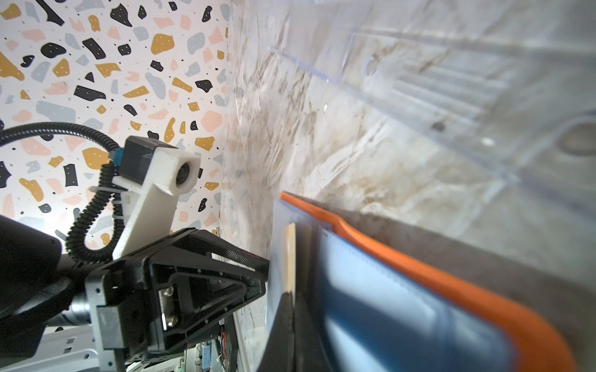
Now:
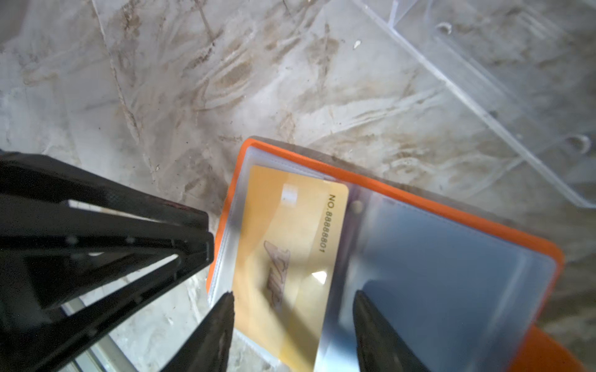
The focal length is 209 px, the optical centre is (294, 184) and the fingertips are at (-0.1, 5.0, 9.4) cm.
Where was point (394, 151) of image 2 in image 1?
[361, 198]
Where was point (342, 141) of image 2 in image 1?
[327, 195]
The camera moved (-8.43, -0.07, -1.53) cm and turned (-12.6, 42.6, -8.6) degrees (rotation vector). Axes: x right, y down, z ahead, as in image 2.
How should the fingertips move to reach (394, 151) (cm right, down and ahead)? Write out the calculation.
Match in image 1: (361, 198)
Lens distortion: small
With the camera's turn undone = (361, 198) rotated by (12.6, -42.6, 8.6) degrees = (198, 147)
Parallax in x = 198 - 394 = -196 px
Pixels from centre = 198 - 294 = -96 px
Depth = (focal length × move right - pixels from centre × move ahead) / parallax = (209 × (-8.43) - (-96) × (-1.53)) / (-196) = (-1761.87 - 146.88) / (-196) = -1908.75 / (-196) = 9.7 cm
Right of the camera = (x - centre x) × depth / focal length = (394 - 294) × 9.7 / 209 = 4.6 cm
Down from the camera = (y - centre y) × depth / focal length = (151 - 184) × 9.7 / 209 = -1.5 cm
Offset = (right, down, depth) - fingertips = (4.6, -1.5, 9.7) - (-0.1, 5.0, 9.4) = (4.7, -6.5, 0.3) cm
Would the fingertips close on that exact spot? no
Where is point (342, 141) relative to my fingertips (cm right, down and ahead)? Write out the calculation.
Match in image 1: (327, 195)
Lens distortion: small
With the camera's turn undone = (327, 195) rotated by (12.6, -42.6, 8.6) degrees = (156, 136)
Parallax in x = 156 - 342 = -186 px
Pixels from centre = 156 - 294 = -138 px
Depth = (focal length × move right - pixels from centre × move ahead) / parallax = (209 × (-8.43) - (-138) × (-1.53)) / (-186) = (-1761.87 - 211.14) / (-186) = -1973.01 / (-186) = 10.6 cm
Right of the camera ≈ 2.4 cm
Down from the camera ≈ -2.0 cm
Offset = (right, down, depth) - fingertips = (2.4, -2.0, 10.6) - (-0.1, 5.0, 9.4) = (2.5, -7.0, 1.2) cm
Would the fingertips close on that exact spot? no
